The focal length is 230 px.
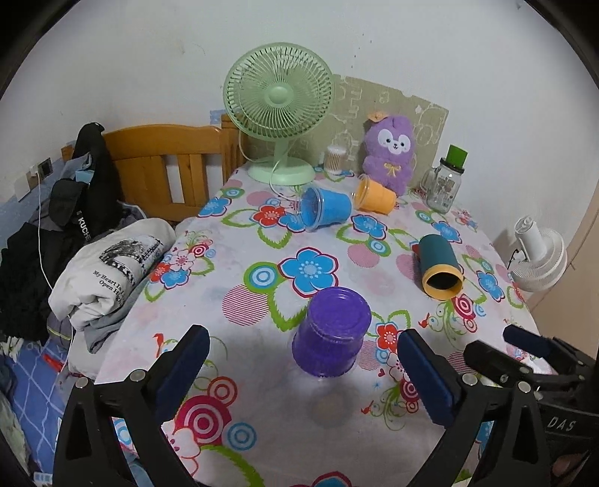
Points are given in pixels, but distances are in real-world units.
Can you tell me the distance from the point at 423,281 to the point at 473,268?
0.189 meters

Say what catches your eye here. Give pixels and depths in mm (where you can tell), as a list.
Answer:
- glass jar (444, 185)
- flowered tablecloth (262, 405): 186 mm
- green fan (279, 109): 364 mm
- purple plush toy (391, 154): 504 mm
- blue cup (326, 208): 360 mm
- orange cup (374, 197): 431 mm

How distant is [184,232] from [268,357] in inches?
10.19

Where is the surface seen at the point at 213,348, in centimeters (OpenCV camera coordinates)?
(-9.5, 9.4, 22.1)

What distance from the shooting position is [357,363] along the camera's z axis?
0.228 m

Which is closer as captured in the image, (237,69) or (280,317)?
(280,317)

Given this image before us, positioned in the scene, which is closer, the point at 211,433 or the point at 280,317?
the point at 211,433

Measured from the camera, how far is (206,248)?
330 mm

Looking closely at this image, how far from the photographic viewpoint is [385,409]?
18.9 cm

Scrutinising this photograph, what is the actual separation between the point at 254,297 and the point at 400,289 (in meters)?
0.208

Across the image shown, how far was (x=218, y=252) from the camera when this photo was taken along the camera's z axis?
33.0 cm

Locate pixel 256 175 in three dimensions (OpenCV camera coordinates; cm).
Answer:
(-10.9, -20.6, 52.6)

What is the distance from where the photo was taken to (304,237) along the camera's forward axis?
1.244ft

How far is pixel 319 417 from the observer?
182mm

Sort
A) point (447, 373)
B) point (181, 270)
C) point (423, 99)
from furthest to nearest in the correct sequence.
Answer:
point (423, 99)
point (181, 270)
point (447, 373)

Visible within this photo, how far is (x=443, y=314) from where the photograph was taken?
0.287m

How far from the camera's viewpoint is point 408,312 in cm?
28.6

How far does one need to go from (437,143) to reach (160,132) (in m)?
0.856
